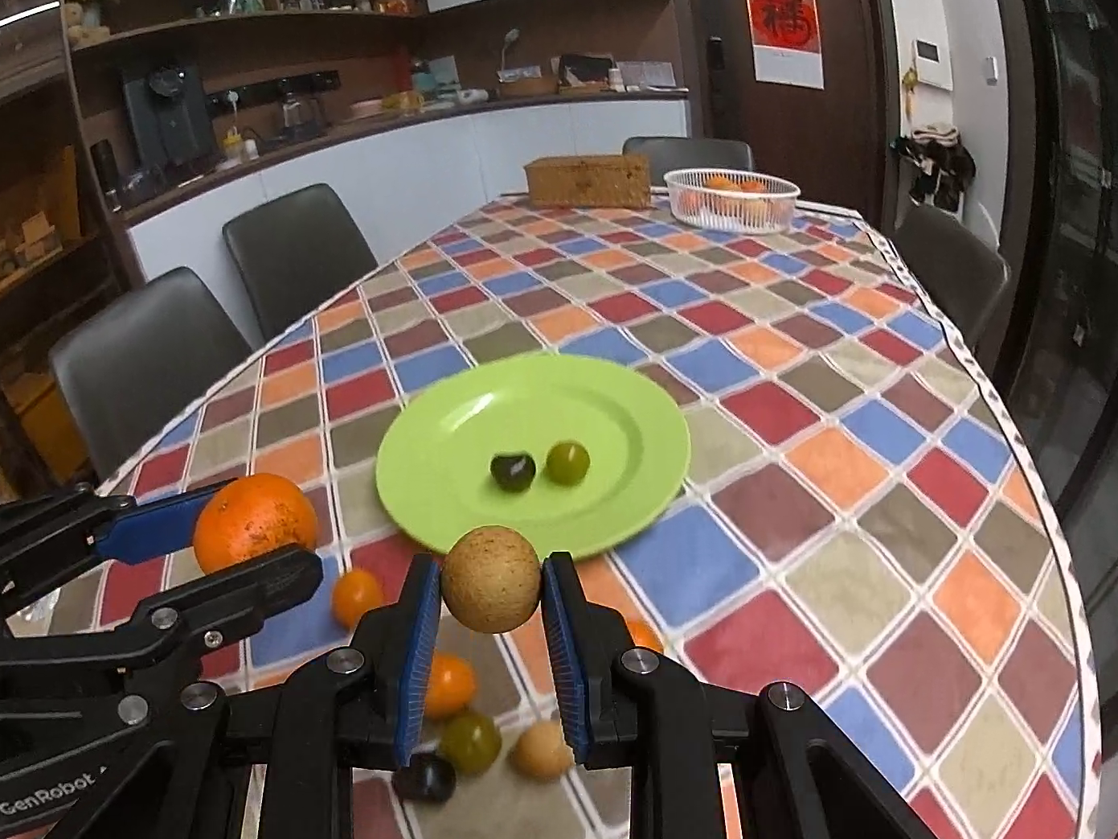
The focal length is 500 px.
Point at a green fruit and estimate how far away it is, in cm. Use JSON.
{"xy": [472, 738], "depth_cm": 18.5}
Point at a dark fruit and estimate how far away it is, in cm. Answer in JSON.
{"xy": [427, 778], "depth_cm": 17.3}
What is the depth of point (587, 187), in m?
0.903
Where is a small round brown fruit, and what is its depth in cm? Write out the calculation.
Location: (489, 567)
Edge pixels: (491, 526), (491, 633)
Apparent size = 633 - 526 = 107 px
True size ≈ 2.6 cm
Distance from the camera = focal length × true size / apparent size = 500 × 2.6 / 107 = 12.1 cm
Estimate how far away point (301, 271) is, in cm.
109.4
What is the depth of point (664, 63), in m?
1.557
